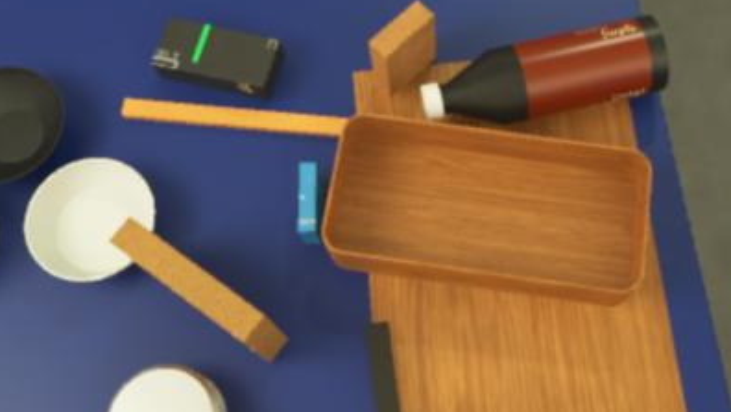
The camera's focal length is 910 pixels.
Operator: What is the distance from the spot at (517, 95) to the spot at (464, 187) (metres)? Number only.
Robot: 0.093
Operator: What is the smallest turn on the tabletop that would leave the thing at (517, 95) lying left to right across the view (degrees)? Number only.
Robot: 12
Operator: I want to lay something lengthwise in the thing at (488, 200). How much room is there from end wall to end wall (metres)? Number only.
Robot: 0.247
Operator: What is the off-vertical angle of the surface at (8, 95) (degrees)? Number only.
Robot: 50
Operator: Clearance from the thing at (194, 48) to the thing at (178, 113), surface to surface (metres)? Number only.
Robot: 0.012
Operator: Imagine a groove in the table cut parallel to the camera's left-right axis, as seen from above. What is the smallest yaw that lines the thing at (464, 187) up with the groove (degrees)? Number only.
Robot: 10
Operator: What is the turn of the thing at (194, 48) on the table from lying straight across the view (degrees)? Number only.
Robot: 15
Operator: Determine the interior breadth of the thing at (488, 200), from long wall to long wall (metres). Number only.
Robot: 0.115
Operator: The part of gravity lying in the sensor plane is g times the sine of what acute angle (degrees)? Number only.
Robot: 19
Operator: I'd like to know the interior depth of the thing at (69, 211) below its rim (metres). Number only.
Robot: 0.026
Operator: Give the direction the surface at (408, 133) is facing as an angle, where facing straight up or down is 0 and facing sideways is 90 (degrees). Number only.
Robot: 89
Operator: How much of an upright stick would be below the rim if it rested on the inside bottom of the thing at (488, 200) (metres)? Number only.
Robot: 0.049
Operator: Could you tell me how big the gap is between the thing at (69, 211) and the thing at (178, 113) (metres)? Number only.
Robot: 0.054
